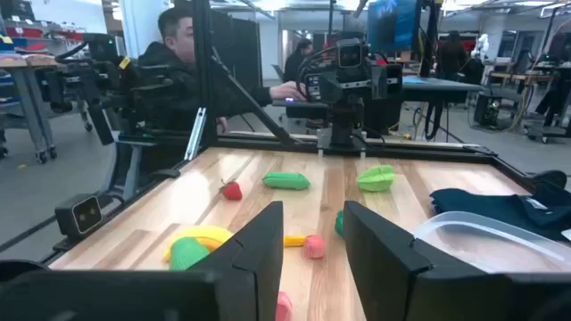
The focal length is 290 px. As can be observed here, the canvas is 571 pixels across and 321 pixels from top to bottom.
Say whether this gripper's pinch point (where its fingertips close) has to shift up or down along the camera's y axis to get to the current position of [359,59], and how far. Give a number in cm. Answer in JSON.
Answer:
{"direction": "up", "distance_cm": 22.1}

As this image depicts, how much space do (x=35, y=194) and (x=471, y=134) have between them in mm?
5032

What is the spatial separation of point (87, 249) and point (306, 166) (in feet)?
1.45

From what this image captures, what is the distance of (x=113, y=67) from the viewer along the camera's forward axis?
0.69 meters

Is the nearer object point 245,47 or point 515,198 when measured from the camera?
point 515,198

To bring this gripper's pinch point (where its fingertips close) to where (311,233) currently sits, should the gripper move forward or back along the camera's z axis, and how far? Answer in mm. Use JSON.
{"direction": "forward", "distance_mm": 317}

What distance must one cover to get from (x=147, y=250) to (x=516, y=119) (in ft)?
17.27

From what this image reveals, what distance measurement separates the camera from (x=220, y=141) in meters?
0.79

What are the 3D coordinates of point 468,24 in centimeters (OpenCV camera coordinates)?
(280.3, -212.7, 444.0)

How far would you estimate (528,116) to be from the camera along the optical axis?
14.018ft

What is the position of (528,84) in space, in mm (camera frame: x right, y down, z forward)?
(3410, -1103, 4063)

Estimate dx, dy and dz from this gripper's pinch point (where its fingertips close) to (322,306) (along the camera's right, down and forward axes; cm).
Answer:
(2.6, 13.2, 19.3)

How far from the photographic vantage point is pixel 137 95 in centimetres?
80.0

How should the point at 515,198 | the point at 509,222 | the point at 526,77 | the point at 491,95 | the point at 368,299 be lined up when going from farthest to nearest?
the point at 491,95 → the point at 526,77 → the point at 515,198 → the point at 509,222 → the point at 368,299

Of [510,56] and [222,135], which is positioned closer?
[222,135]

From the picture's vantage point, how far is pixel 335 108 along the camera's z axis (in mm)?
713

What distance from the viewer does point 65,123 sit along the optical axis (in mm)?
4357

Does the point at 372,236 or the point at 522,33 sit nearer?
the point at 372,236

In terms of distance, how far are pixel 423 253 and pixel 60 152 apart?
403.7 cm

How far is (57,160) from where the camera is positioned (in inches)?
117.69

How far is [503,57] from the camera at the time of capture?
14.512 feet

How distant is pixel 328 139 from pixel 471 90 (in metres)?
0.69

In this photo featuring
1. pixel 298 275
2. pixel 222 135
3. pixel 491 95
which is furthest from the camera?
pixel 491 95

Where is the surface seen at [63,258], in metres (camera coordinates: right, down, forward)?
(-0.283, 0.122, 0.364)

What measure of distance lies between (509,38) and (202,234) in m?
5.62

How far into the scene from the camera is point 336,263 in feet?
1.20

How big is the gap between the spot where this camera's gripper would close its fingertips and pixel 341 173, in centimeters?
54.4
